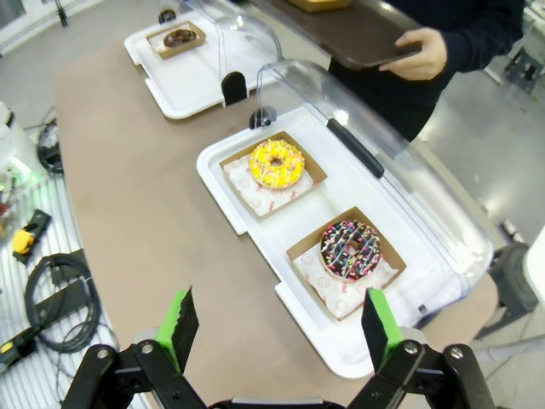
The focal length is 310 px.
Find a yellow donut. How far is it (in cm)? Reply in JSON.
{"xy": [277, 164], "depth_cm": 52.6}
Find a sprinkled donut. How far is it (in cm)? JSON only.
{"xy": [349, 243], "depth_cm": 44.8}
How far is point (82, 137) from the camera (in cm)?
59.8
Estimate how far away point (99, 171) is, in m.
0.554
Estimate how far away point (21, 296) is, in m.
0.552
